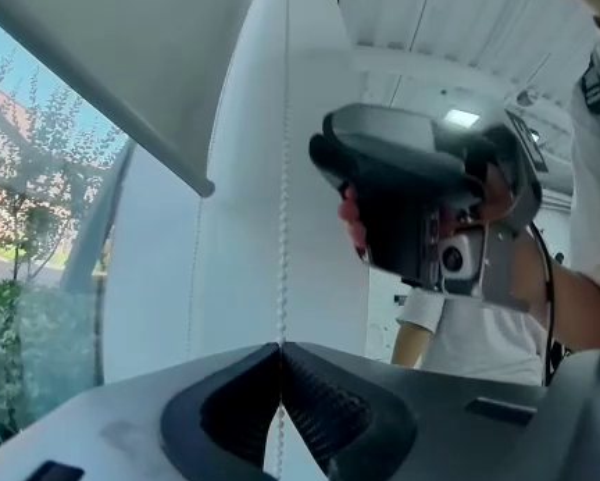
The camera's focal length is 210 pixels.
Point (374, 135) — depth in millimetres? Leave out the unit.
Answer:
97
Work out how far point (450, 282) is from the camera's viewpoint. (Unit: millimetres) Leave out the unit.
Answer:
132
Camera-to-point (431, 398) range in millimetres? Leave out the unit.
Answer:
51
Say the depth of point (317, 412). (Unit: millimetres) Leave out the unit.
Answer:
74
